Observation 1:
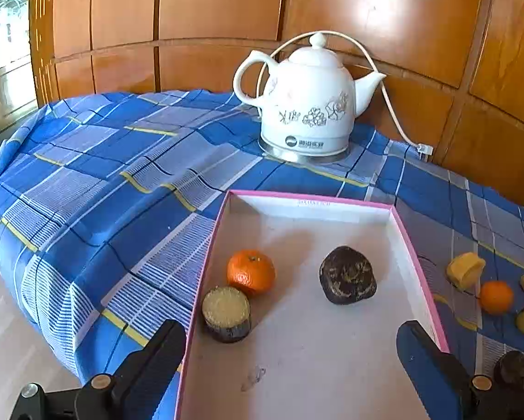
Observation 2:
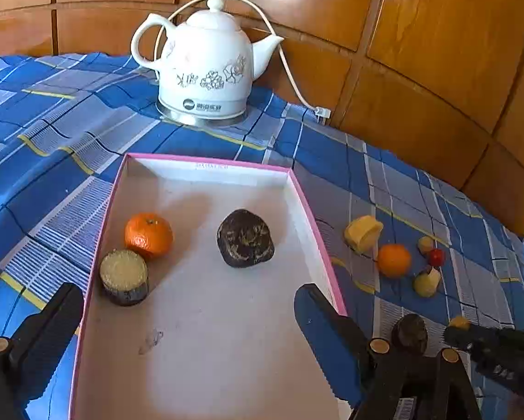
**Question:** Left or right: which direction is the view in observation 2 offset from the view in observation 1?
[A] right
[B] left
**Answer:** A

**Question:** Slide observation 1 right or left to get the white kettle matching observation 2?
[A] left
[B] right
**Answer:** A

